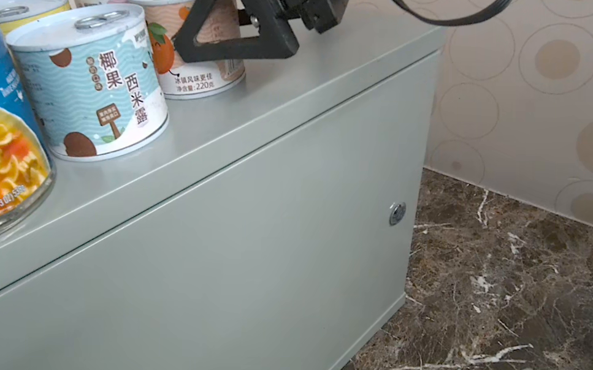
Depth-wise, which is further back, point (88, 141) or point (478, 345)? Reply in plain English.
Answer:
The farther one is point (478, 345).
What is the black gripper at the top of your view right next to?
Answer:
It is right next to a can with an orange fruit on its label.
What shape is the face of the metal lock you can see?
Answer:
Round
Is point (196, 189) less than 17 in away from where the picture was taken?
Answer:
yes
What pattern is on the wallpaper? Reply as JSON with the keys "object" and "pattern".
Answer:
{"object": "wallpaper", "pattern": "circles"}
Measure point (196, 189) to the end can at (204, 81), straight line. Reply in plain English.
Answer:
~2.9 in
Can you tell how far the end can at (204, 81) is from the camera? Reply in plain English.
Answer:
It's roughly 10.5 in from the lens.
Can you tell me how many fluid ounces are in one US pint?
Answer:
16 US fluid ounces
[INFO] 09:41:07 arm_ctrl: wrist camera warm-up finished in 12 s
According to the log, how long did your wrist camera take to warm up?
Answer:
12 s
